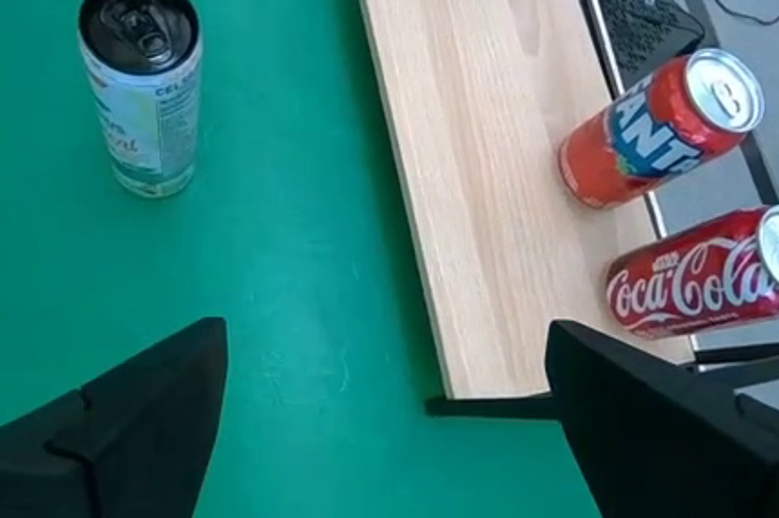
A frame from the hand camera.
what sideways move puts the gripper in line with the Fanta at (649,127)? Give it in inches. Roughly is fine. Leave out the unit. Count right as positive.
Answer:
7
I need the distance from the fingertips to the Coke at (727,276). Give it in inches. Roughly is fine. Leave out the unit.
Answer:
12
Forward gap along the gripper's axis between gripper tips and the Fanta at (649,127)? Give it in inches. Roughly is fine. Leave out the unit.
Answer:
10
